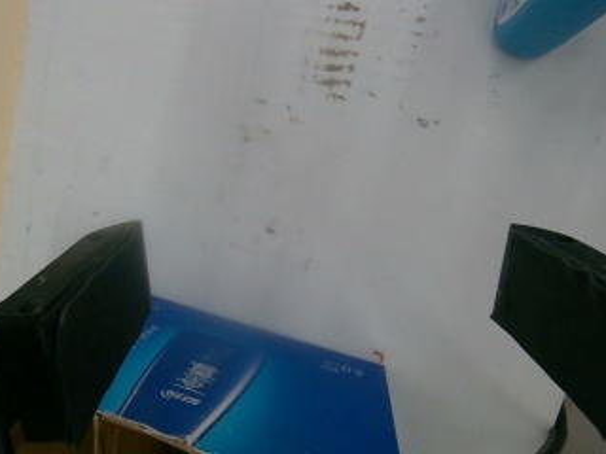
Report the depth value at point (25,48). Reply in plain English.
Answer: Seen from the camera, point (25,48) lies at a depth of 13.5 in.
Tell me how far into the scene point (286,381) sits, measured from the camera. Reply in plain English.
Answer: The camera's distance to point (286,381) comes out to 10.7 in.
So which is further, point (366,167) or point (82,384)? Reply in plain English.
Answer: Of point (366,167) and point (82,384), the more remote from the camera is point (366,167).
